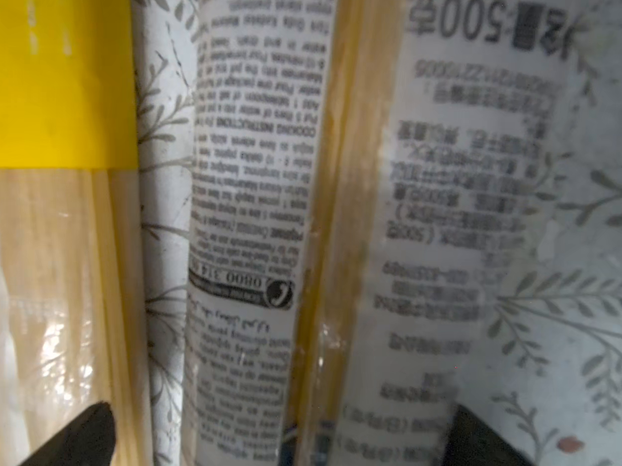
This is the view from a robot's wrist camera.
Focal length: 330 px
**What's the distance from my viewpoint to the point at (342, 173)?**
Approximately 0.075 meters

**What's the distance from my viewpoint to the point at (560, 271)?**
Approximately 0.098 meters

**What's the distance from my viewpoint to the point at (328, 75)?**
Approximately 0.071 meters

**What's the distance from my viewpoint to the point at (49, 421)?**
Approximately 0.093 meters

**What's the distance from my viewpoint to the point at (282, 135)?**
Approximately 0.073 meters

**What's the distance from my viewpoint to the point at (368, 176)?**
Approximately 0.072 meters

